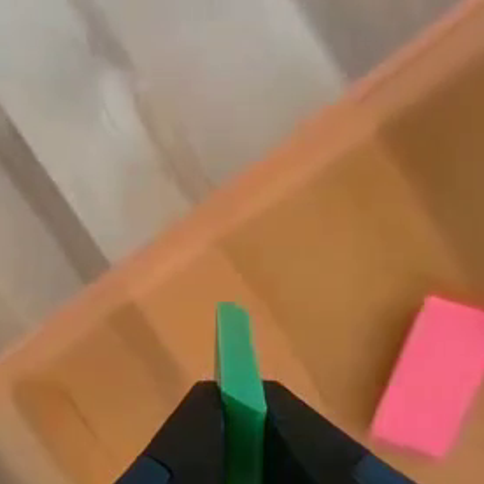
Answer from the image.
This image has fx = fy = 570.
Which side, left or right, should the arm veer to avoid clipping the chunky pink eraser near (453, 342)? left
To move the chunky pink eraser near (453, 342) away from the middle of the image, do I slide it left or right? right
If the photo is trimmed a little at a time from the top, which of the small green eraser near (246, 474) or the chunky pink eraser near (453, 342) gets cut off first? the chunky pink eraser
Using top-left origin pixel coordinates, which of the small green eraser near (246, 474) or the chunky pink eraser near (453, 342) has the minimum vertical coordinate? the chunky pink eraser
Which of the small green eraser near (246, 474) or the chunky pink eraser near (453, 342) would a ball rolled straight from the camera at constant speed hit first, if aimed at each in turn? the small green eraser
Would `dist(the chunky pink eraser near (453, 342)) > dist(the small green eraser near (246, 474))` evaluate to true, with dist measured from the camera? yes
